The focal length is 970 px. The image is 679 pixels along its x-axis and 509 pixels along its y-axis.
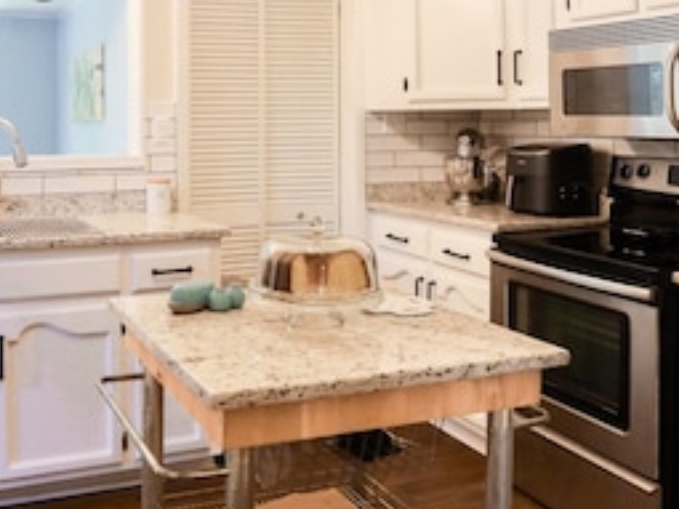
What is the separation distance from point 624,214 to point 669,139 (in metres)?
0.42

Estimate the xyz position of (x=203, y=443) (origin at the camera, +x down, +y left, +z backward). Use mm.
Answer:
(729, 527, -3740)

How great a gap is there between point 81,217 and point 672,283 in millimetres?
2340

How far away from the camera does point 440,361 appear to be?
1.73m

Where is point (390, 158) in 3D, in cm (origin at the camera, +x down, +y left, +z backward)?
(-46, -24, -458)

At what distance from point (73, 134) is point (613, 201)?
4.46 metres

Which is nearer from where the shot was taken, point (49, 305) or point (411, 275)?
point (49, 305)

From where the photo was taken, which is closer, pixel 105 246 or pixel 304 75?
pixel 105 246

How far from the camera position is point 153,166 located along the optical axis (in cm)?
406

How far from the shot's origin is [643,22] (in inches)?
126

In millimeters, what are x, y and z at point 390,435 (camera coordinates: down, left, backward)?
(406, -113, -2184)

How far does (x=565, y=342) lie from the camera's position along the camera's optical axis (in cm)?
313

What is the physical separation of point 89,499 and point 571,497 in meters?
1.66

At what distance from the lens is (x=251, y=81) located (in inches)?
169

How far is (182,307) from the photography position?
2088mm

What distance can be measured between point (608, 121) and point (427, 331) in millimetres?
1749

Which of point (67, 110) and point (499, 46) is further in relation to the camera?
point (67, 110)

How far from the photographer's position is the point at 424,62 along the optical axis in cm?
417

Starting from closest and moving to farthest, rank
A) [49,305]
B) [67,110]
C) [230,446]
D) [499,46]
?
[230,446] → [49,305] → [499,46] → [67,110]

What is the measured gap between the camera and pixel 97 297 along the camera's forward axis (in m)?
3.37

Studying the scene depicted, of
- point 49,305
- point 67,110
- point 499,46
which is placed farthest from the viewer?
point 67,110

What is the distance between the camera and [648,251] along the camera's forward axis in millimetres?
2975

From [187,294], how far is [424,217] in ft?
6.85
